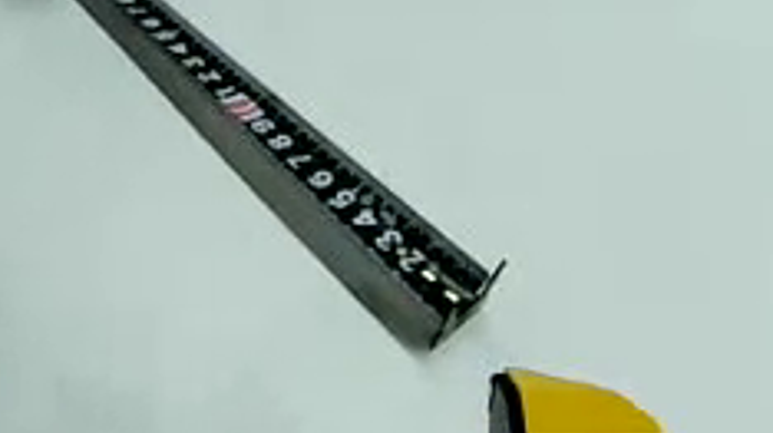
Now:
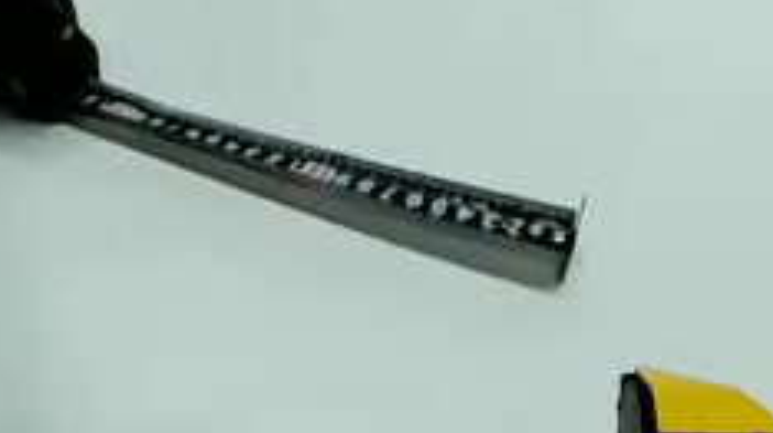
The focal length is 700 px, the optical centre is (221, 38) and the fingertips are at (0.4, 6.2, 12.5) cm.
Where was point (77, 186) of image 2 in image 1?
[26, 39]
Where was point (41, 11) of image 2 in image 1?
out of view
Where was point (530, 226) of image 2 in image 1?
[426, 267]
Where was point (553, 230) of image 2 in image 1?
[449, 285]
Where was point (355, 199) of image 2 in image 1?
[263, 153]
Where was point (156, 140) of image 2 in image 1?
[121, 19]
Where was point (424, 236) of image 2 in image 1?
[315, 226]
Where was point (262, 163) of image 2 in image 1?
[198, 78]
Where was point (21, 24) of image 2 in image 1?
out of view
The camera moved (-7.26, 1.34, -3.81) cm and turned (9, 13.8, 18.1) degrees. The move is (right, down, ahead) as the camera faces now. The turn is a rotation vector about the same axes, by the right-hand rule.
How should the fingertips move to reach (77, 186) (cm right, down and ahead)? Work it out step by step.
Same point in image 1: (26, 39)
Lens distortion: small
Without the rotation = (26, 39) rotated by (-9, -13.8, -18.1) degrees = (-146, 252)
Shift in x = -146 − 77 = -223 px
Pixels from centre = -146 − 221 = -367 px
Depth = (focal length × move right − pixels from centre × move ahead) / shift = (700 × (-7.26) − (-367) × (-3.81)) / (-223) = (-5082 − 1398.27) / (-223) = -6480.27 / (-223) = 29.1 cm
Right of the camera ≈ -6.2 cm
Down from the camera ≈ 6.3 cm
From the fingertips = (right, down, depth) − fingertips = (-6.2, 6.3, 29.1) − (0.4, 6.2, 12.5) = (-6.6, 0.1, 16.6) cm
If I closed now, would that point be between the fingertips? no
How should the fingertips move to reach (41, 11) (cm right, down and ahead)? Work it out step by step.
Same point in image 1: out of view, so can't triangulate
Depth by eye ≈ 31.0 cm
Right of the camera ≈ -8.2 cm
Down from the camera ≈ -1.2 cm
From the fingertips = (right, down, depth) − fingertips = (-8.2, -1.2, 31.0) − (0.4, 6.2, 12.5) = (-8.6, -7.4, 18.5) cm
If I closed now, would that point be between the fingertips? no
